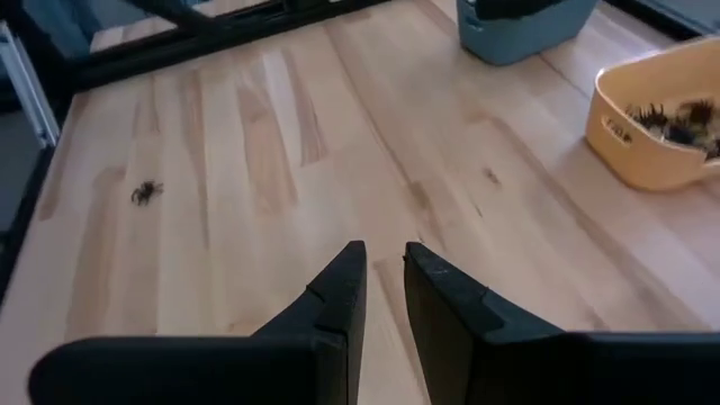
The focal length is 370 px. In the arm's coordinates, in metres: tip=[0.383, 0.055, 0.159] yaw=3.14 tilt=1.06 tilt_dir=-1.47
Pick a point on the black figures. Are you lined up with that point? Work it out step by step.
Black figures: at (680, 133)
Spot straight below the gripper: (419, 390)
Offset right in the picture ≈ 0.248 m
Offset up in the picture ≈ 0.194 m
Picture right, in the arm's axes = (cos(yaw), sin(yaw)) = (cos(3.14), sin(3.14)) = (-1.000, 0.002)
Picture up, in the arm's axes = (-sin(yaw), cos(yaw)) = (-0.002, -1.000)
Move = offset right · picture right + offset up · picture up = 0.248 · (-1.000, 0.002) + 0.194 · (-0.002, -1.000) = (-0.248, -0.194) m
Target = tip + move = (0.383, 0.055) + (-0.248, -0.194) = (0.135, -0.139) m
Length of the move = √((-0.248)² + (-0.194)²) = 0.315 m
Lined up (within 0.02 m)? 0.315 ≥ 0.02, so no
